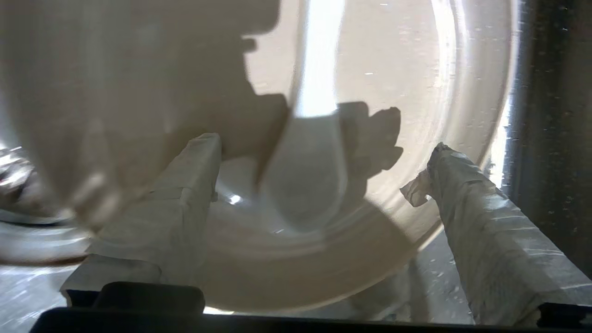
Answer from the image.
Of the bowl at (x=92, y=116) and the spot at pixel (x=577, y=286), which sits deeper in the scene?
[A] the bowl at (x=92, y=116) [B] the spot at pixel (x=577, y=286)
-> [A] the bowl at (x=92, y=116)
Of the spot at pixel (x=217, y=106) and the spot at pixel (x=422, y=293), which sits deeper in the scene?
[A] the spot at pixel (x=422, y=293) [B] the spot at pixel (x=217, y=106)
-> [A] the spot at pixel (x=422, y=293)
Of the spot at pixel (x=197, y=79) and the spoon at (x=305, y=171), which sits deeper in the scene?
[A] the spoon at (x=305, y=171) [B] the spot at pixel (x=197, y=79)
-> [A] the spoon at (x=305, y=171)
Of the spot at pixel (x=324, y=286) and the spot at pixel (x=535, y=76), which sits deeper in the scene?
[A] the spot at pixel (x=324, y=286) [B] the spot at pixel (x=535, y=76)
-> [B] the spot at pixel (x=535, y=76)
What's the distance to the spot at pixel (x=232, y=238) from the camera position?
[A] 78 millimeters [B] 150 millimeters
-> [B] 150 millimeters
Find the distance between the spoon at (x=305, y=171) and the bowl at (x=92, y=116).
[A] 215 millimeters [B] 144 millimeters [C] 97 millimeters [D] 320 millimeters
-> [C] 97 millimeters
